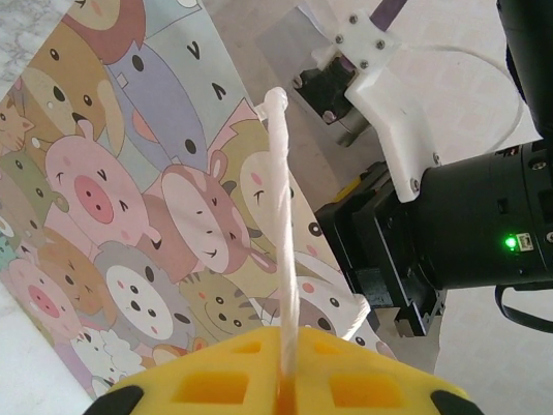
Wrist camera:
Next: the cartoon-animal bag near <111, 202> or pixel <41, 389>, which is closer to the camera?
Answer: cartoon-animal bag near <111, 202>
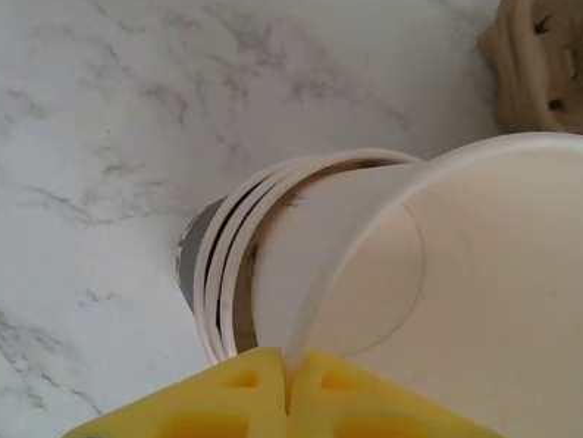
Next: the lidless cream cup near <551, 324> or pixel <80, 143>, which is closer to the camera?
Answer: lidless cream cup near <551, 324>
